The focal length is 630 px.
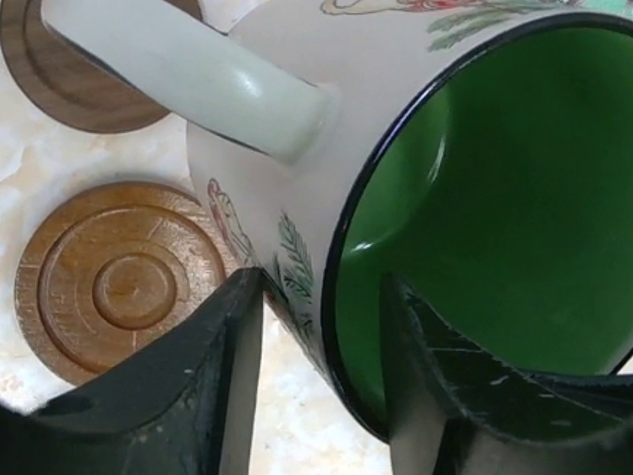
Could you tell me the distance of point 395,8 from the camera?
131 mm

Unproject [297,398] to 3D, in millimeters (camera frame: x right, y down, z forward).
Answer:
(-11, 91, 363)

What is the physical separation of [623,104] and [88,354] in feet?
0.876

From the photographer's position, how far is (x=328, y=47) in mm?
131

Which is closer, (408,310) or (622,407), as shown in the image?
(408,310)

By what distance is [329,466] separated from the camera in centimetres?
38.0

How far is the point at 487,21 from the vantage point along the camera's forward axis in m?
0.113

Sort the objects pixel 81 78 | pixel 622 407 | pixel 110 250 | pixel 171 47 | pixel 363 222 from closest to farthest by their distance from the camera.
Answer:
pixel 171 47, pixel 622 407, pixel 363 222, pixel 81 78, pixel 110 250

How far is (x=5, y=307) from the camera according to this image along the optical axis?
12.16 inches

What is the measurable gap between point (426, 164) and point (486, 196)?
2.2 centimetres

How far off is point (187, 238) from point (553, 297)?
194mm

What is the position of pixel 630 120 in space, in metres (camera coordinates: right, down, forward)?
(0.073, -0.027, 0.146)

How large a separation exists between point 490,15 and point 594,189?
6.8 cm

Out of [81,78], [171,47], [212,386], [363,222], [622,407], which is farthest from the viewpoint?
[81,78]

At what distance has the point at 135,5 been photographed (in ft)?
0.339

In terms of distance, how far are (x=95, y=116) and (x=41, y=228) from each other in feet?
0.191

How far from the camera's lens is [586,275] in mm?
167

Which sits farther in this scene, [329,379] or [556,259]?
[556,259]

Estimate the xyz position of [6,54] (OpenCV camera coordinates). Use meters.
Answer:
(-0.138, -0.081, 0.276)

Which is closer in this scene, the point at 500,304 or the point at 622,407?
the point at 622,407

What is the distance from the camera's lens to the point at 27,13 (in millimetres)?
275

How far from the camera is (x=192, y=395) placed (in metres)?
0.081
